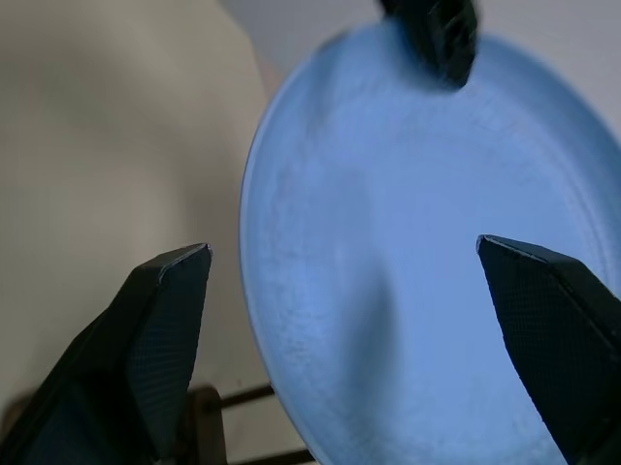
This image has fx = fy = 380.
<question>Check if pixel [591, 166] is closer to camera than pixel [538, 362]. Return JSON.</question>
<answer>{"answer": false}</answer>
<question>Who is nearer to the camera, pixel [438, 193] or pixel [550, 339]? Return JSON.</question>
<answer>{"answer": "pixel [550, 339]"}</answer>
<question>what depth is pixel [389, 393] at
Use millimeters. Return JSON.</question>
<answer>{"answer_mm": 123}</answer>
<question>What's the z-distance of pixel [418, 378] from the camera (millimeters)? Return JSON.</question>
<answer>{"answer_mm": 127}</answer>
<question>Depth reading at pixel [323, 66] (millimeters)? Return JSON.</question>
<answer>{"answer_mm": 137}</answer>
